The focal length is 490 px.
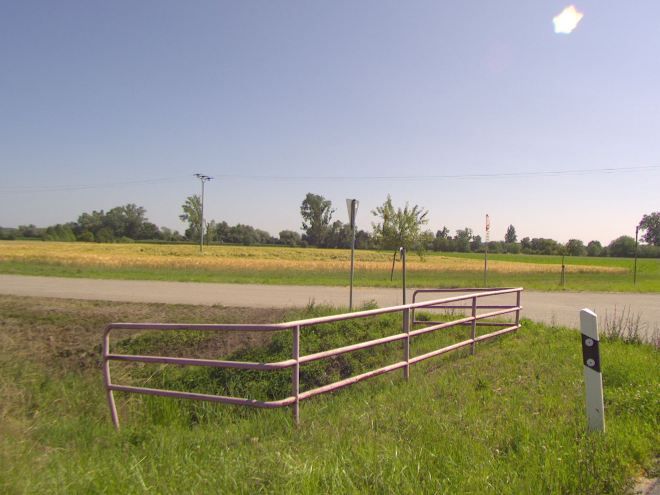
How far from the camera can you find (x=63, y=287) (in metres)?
18.5

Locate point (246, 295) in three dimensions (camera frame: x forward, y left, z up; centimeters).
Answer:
(1642, 275, -151)

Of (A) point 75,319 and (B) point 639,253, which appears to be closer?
(A) point 75,319

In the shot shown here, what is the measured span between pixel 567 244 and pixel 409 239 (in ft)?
32.4

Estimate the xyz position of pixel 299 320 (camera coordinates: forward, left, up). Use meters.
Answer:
(11.44, 0.70, -1.62)

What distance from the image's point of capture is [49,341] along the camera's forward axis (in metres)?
13.1

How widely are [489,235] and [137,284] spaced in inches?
562

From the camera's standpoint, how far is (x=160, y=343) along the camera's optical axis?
12.2m

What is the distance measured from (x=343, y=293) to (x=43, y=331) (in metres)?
8.89

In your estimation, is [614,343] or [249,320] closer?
[614,343]

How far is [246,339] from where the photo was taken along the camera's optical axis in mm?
11911

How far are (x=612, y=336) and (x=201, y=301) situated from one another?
10872 millimetres

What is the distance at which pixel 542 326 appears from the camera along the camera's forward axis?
30.7 ft

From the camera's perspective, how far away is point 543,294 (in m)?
17.0

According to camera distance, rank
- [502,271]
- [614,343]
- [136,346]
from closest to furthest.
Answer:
[614,343] → [136,346] → [502,271]

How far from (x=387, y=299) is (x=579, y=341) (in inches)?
297

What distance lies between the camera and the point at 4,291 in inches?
684

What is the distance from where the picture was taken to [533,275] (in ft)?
126

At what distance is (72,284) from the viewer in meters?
19.8

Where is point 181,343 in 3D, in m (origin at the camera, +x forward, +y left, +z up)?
(12.11, 3.59, -2.24)

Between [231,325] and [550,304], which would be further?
[550,304]

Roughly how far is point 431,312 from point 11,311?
477 inches

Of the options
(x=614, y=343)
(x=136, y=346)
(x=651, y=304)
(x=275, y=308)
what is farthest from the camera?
(x=651, y=304)
